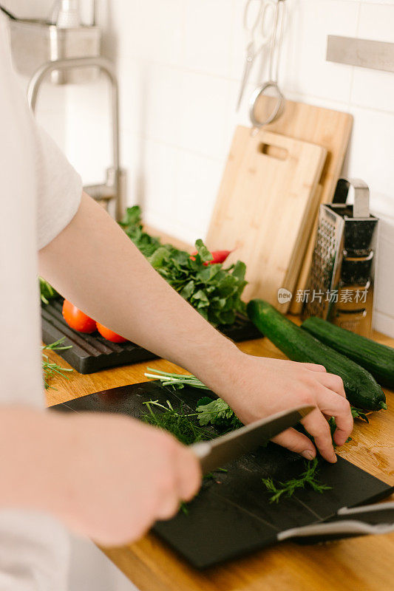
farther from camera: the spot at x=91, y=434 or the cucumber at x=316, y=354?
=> cucumber at x=316, y=354
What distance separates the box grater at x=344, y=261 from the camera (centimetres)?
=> 140.4
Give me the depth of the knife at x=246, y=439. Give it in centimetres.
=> 102.5
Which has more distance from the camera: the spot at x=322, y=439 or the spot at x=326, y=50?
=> spot at x=326, y=50
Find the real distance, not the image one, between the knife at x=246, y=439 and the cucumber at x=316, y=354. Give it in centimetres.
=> 32.3
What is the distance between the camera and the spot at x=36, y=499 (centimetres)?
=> 79.4
